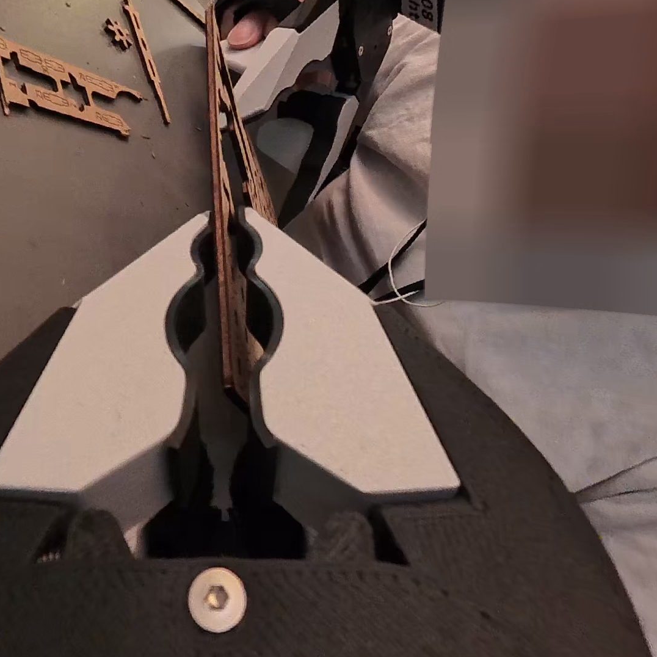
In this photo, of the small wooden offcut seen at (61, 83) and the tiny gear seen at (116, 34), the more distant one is the tiny gear.
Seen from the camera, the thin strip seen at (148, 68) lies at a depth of 240 mm.
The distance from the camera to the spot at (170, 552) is 163 mm.
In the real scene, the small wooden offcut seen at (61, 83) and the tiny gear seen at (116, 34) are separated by 64 mm, point to point.
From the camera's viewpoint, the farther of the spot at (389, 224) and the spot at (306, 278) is the spot at (389, 224).
